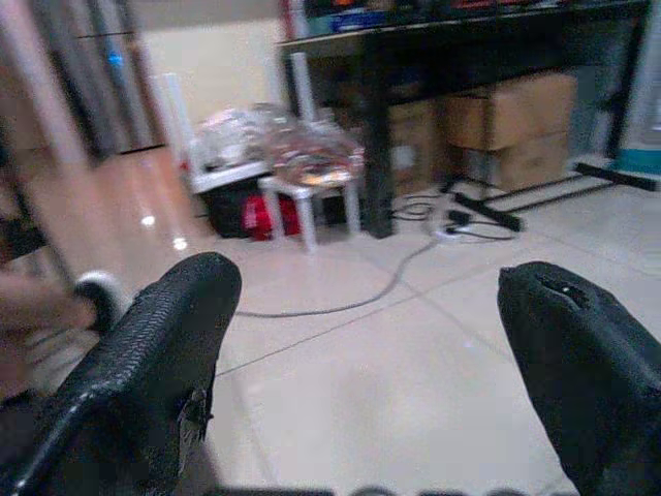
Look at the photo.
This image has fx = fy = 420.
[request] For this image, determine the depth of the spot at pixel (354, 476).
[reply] 0.74m
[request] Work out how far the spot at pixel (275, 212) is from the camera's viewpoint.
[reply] 1.51m
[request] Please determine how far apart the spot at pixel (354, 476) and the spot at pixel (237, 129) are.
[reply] 1.24m
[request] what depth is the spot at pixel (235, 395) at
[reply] 0.93m
